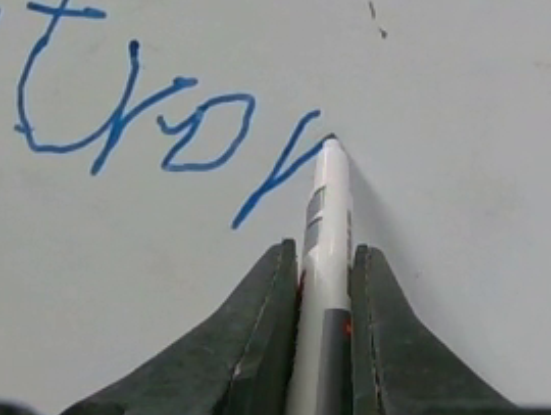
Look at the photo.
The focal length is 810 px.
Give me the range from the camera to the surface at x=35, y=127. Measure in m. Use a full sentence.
Relative to the camera, the surface at x=35, y=127 sits at a depth of 0.220 meters.
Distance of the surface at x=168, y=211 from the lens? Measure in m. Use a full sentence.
The surface at x=168, y=211 lies at roughly 0.215 meters from the camera.
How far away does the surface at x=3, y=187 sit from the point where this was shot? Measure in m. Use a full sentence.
The camera depth at the surface at x=3, y=187 is 0.224 meters.
